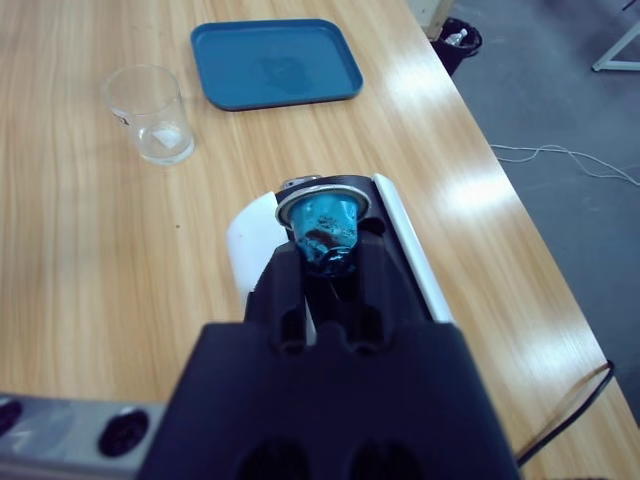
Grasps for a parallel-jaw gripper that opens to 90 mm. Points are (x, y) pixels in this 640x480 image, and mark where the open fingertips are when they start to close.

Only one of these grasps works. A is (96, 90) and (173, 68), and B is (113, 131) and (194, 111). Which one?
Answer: B

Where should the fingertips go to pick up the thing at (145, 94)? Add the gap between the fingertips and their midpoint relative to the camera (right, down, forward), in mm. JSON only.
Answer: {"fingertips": [[107, 120], [191, 98]], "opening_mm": 90, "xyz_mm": [-196, -161, 326]}

